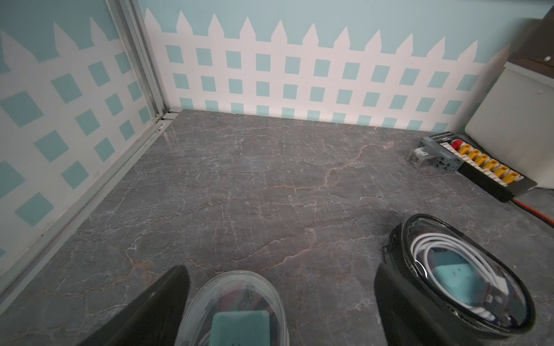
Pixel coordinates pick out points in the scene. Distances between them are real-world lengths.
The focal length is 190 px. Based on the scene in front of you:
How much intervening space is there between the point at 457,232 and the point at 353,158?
0.544 feet

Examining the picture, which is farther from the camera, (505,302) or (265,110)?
(265,110)

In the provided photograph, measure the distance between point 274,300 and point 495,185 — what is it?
364mm

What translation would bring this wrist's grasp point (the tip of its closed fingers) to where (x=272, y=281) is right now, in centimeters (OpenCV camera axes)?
(-0.7, 5.3, 9.4)

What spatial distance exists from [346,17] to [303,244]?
365mm

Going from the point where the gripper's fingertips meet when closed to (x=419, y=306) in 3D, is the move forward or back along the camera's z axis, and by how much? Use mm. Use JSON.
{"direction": "back", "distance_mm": 28}

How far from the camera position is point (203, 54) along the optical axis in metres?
0.392

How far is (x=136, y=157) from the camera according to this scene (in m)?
0.299

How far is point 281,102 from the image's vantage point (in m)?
0.444

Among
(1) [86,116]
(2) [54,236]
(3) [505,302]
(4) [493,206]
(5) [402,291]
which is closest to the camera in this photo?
(5) [402,291]

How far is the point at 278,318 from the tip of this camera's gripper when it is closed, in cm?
7.2

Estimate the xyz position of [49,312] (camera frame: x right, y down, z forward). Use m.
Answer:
(-0.191, 0.113, 0.161)

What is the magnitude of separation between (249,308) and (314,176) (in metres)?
0.192

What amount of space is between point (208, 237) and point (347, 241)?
0.521 ft

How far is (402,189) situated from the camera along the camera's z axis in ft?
0.958

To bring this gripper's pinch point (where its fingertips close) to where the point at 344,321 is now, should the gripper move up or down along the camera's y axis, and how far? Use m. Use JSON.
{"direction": "down", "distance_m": 0.076}

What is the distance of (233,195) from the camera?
262mm

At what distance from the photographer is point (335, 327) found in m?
0.167

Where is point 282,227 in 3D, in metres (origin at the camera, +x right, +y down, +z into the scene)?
(0.004, 0.067, 0.232)

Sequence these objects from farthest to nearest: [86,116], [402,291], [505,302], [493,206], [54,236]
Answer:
[86,116]
[493,206]
[54,236]
[505,302]
[402,291]

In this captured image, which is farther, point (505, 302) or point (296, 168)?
point (296, 168)

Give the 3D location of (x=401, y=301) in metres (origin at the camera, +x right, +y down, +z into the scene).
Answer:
(0.048, 0.049, 0.076)

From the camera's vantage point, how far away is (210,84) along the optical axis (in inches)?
16.85

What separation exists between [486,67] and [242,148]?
491 mm

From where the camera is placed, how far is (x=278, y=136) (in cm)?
36.7

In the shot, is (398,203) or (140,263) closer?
(140,263)

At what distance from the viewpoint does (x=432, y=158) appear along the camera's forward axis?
0.323 metres
